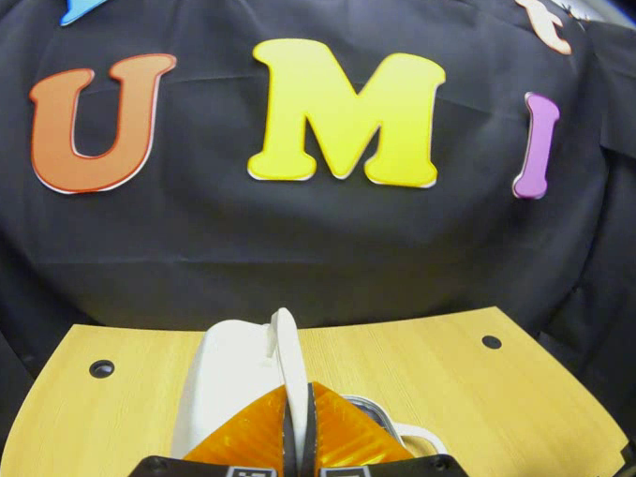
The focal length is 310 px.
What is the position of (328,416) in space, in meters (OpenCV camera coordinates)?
(0.005, 0.081, 0.100)

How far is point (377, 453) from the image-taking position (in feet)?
0.237

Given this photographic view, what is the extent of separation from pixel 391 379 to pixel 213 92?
0.621 m

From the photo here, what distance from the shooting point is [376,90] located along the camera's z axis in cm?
43.8

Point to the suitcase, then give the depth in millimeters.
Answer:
(514, 433), 305 millimeters

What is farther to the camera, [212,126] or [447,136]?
[447,136]

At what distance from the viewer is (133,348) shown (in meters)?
0.451

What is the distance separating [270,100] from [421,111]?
262mm

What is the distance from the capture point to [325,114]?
0.441 m

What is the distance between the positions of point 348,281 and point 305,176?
0.782 feet

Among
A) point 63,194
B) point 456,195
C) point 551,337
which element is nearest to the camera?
point 63,194

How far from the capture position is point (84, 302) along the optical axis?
0.461 meters

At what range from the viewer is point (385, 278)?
1.884 ft

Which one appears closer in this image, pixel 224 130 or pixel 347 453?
pixel 347 453

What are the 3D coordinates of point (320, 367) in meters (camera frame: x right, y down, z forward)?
(0.007, 0.258, 0.478)

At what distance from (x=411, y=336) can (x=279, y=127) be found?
524 mm

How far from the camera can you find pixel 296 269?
0.529 m

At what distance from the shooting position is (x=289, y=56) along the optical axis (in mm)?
394
